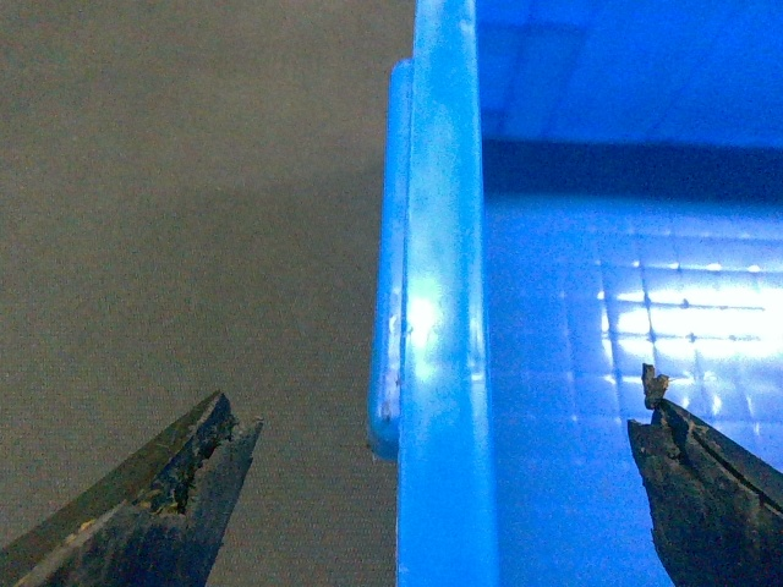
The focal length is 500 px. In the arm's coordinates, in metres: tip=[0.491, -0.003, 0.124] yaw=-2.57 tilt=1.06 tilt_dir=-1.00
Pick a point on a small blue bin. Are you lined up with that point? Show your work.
Small blue bin: at (582, 226)
Where the gripper would land if it went straight down: (445, 415)
Gap right in the picture ≈ 0.098 m
Gap up in the picture ≈ 0.152 m
Picture right, in the arm's axes = (cos(yaw), sin(yaw)) = (cos(-2.57), sin(-2.57)) = (-0.841, -0.541)
Picture up, in the arm's axes = (-sin(yaw), cos(yaw)) = (0.541, -0.841)
Move = gap right × picture right + gap up × picture up = 0.098 × (-0.841, -0.541) + 0.152 × (0.541, -0.841) = (0.000, -0.181) m
New position = tip + move = (0.491, -0.003) + (0.000, -0.181) = (0.491, -0.184) m
Distance to move = √(0.000² + (-0.181)²) = 0.181 m
Lined up (within 0.02 m)? 0.181 ≥ 0.02, so no
